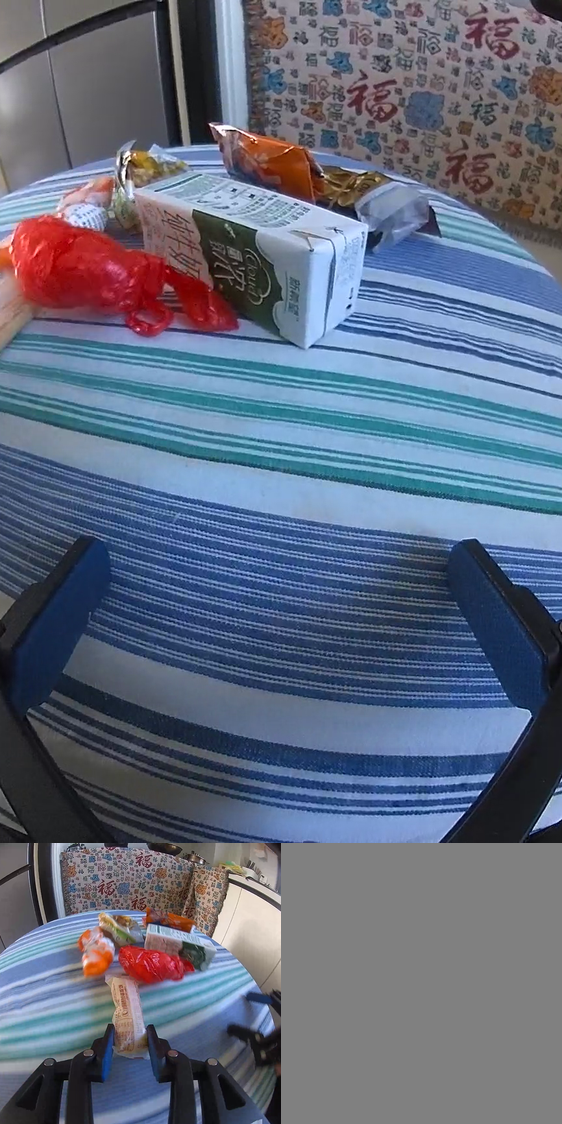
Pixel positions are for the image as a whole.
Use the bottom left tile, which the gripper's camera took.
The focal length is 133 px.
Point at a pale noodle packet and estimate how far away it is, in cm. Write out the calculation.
Pixel: (127, 1016)
Endpoints: (112, 1018), (142, 1014)
Apparent span = √((142 − 112)² + (1018 − 1014)²) = 30 px
True span ≈ 2.9 cm
Depth = focal length × true span / apparent span = 133 × 2.9 / 30 = 12.9 cm
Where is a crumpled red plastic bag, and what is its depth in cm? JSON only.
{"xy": [150, 966], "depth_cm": 13.1}
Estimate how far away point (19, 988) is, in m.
0.16
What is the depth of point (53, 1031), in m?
0.13
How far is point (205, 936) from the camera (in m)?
0.32
